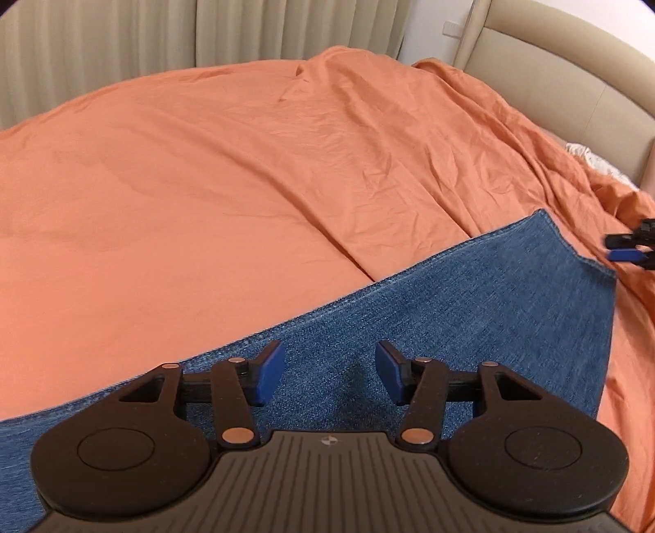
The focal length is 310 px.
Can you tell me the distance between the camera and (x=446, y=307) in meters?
0.222

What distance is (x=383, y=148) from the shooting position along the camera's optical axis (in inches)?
14.74

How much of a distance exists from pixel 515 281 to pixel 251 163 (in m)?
0.296

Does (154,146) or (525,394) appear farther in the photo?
(154,146)

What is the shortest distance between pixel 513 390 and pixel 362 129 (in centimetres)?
41.8

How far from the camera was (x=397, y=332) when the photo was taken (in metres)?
0.200

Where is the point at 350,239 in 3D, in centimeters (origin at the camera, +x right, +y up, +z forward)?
(1.7, 2.8, 25.2)

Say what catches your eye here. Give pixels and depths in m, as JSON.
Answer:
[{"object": "beige padded headboard", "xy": [552, 82], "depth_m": 0.753}, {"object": "orange bedsheet", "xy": [204, 184], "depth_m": 0.272}]

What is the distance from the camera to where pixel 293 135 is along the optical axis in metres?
0.367

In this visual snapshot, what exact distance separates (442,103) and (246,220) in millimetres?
515

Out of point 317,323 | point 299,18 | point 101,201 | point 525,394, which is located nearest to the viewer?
point 525,394

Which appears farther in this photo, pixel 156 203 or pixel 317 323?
pixel 156 203

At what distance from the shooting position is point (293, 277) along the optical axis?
0.713 ft

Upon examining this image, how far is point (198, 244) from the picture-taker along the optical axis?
0.220 metres

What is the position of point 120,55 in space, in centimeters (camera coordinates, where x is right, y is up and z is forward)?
(-78.0, 81.0, 69.5)

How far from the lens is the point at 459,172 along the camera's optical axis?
38.2cm

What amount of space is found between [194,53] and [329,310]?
1275mm

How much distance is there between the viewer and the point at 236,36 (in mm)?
941
